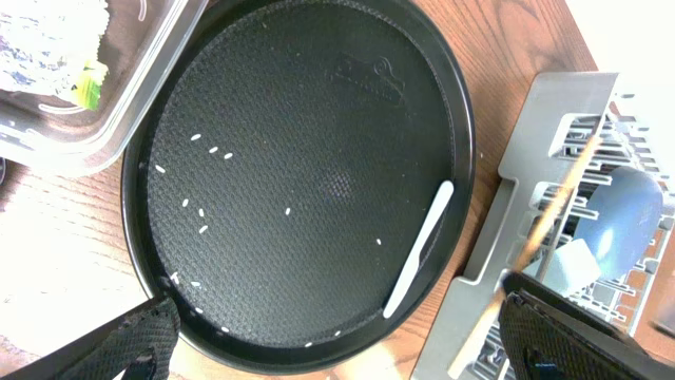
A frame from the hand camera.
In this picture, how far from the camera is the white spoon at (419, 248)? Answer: The white spoon at (419, 248) appears at a camera distance of 404 mm.
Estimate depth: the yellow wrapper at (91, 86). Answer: Along the camera's viewing axis, the yellow wrapper at (91, 86) is 184 mm out.
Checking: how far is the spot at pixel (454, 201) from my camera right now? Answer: The spot at pixel (454, 201) lies at roughly 426 mm from the camera.
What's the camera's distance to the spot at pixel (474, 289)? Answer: In this image, the depth of the spot at pixel (474, 289) is roughly 432 mm.
